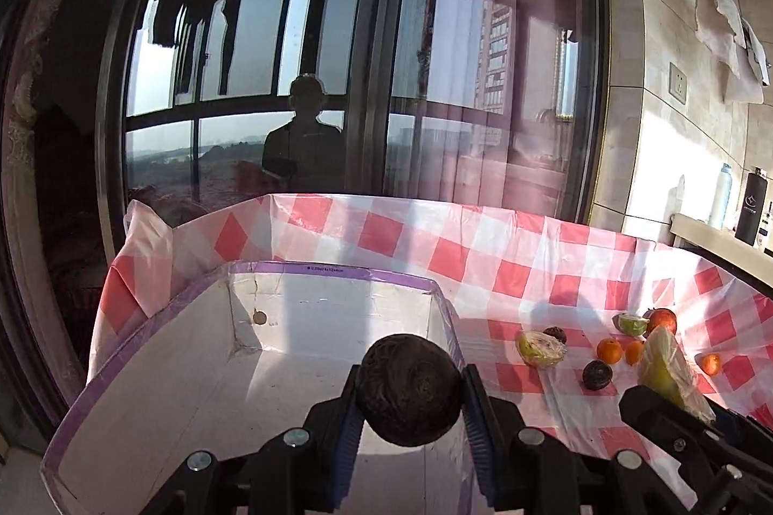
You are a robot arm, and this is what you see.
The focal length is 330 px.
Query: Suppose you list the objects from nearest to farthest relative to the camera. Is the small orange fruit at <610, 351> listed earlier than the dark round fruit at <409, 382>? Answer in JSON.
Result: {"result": "no"}
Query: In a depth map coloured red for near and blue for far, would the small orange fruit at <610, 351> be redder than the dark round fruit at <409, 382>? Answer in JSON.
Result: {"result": "no"}
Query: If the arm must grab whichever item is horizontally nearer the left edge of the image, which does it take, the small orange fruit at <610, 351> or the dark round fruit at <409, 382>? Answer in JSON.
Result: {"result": "the dark round fruit"}
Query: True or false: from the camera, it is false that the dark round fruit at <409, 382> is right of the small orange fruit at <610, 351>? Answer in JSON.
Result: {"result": "true"}
